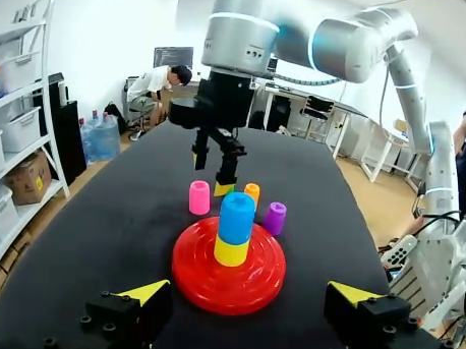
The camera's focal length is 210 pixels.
Cropping away the lower part of the picture bit by bit, which of the pink cylinder at <198, 191> or the yellow cylinder at <230, 256> is the last to remain?
the pink cylinder
Ranked by vertical place in the image, with rank 1 nearest the top edge, which of the pink cylinder at <198, 191> or the yellow cylinder at <230, 256> has the higher-numbered rank?
the yellow cylinder
To line the pink cylinder at <198, 191> up vertically with the purple cylinder at <275, 217> in the picture, must the pink cylinder at <198, 191> slide to the left?
no
If a robot misplaced the pink cylinder at <198, 191> onto the purple cylinder at <275, 217>'s location, which direction in the image fixes it, left or right?
left
Suppose the pink cylinder at <198, 191> and the blue cylinder at <239, 207> were aligned directly in front of the lens, one behind the other. Which would be hidden, the pink cylinder at <198, 191> or the blue cylinder at <239, 207>?
the pink cylinder
